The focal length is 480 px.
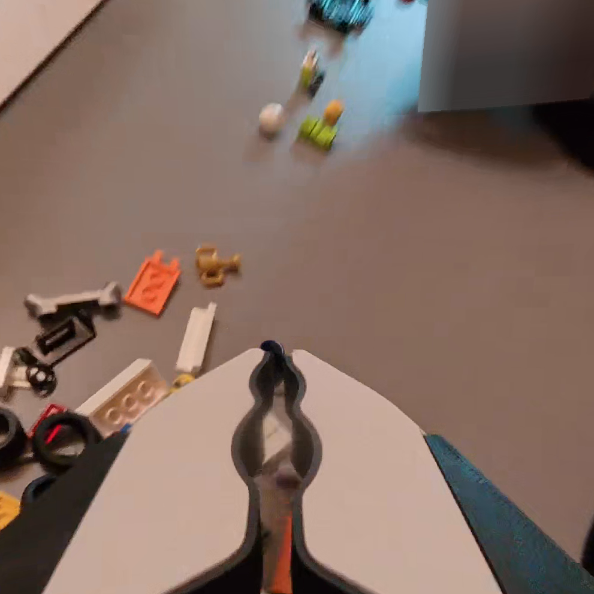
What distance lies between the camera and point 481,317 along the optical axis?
27.8cm

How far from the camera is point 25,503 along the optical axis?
13.8 cm

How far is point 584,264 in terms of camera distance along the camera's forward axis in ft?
1.118

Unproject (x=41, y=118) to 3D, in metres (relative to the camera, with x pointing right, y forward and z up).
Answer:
(-0.127, 0.259, 0.085)

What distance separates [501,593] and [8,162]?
0.847 feet

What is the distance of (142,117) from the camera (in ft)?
0.929

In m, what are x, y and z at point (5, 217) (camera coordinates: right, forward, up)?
(-0.127, 0.216, 0.032)

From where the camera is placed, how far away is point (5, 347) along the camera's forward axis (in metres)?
0.174

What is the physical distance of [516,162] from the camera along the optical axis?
15.24 inches

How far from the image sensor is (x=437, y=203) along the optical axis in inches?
12.84

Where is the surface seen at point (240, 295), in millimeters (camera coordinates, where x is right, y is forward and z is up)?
(-27, 233, -1)

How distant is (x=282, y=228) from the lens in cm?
26.8

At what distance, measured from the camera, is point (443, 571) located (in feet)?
0.208
